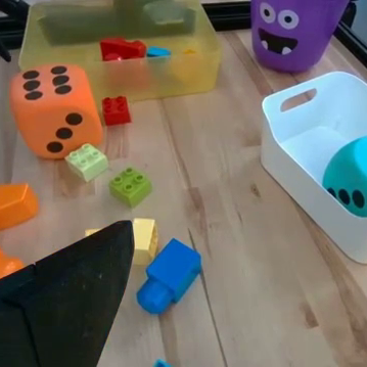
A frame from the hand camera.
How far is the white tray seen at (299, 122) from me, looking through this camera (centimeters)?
about 40.3 cm

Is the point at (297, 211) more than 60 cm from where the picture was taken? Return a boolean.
false

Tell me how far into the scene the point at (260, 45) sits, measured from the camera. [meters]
about 0.496 m

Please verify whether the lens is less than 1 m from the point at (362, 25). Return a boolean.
false

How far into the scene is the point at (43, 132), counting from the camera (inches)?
about 14.9 in

